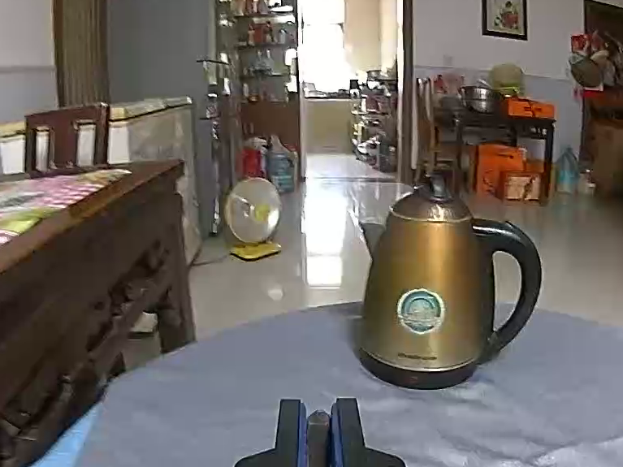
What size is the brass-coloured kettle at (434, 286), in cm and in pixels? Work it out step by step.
Actual size ≈ 21.6 cm
Edge pixels: (377, 375), (478, 219)
Size in the image = √((478 − 377)² + (375 − 219)²) = 186 px
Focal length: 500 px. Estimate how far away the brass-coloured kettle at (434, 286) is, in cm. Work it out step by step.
Distance from the camera = focal length × actual size ÷ size in the image = 500 × 21.6 ÷ 186 = 58.1 cm
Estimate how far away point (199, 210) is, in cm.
282.6
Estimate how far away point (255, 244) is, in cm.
273.2
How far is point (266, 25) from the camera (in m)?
4.116
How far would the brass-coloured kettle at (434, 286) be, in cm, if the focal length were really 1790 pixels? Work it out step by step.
Distance from the camera = focal length × actual size ÷ size in the image = 1790 × 21.6 ÷ 186 = 207.9 cm
